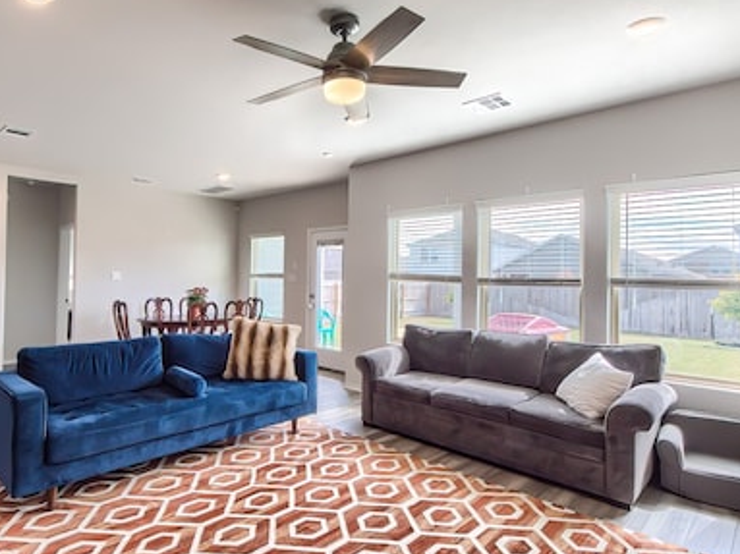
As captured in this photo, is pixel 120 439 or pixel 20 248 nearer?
pixel 120 439

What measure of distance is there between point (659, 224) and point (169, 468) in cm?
400

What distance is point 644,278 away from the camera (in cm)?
399

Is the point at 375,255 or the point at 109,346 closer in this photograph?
the point at 109,346

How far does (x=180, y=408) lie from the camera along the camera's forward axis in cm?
321

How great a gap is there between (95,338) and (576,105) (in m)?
6.36

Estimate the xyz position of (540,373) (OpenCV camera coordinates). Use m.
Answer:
(1.31, 0.75, 4.06)

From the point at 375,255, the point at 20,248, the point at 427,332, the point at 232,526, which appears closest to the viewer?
the point at 232,526

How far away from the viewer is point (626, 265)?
13.4ft

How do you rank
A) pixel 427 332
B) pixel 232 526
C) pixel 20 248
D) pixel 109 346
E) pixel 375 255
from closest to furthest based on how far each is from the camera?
pixel 232 526 → pixel 109 346 → pixel 427 332 → pixel 375 255 → pixel 20 248

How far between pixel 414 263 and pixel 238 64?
10.1 feet

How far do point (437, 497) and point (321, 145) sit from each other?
3.45 metres

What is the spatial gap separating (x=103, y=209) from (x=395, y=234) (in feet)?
13.7

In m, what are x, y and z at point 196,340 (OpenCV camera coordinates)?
(-1.50, 0.54, 4.02)

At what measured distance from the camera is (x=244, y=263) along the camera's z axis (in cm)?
830

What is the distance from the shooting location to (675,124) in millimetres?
3788

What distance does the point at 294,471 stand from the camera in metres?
3.33

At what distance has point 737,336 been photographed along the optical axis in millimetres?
3672

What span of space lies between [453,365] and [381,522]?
77.6 inches

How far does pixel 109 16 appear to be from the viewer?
235 centimetres

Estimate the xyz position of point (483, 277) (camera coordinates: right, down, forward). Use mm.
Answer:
(1075, -12, 4934)

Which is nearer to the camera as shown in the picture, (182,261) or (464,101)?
(464,101)

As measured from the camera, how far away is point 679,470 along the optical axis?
327 cm
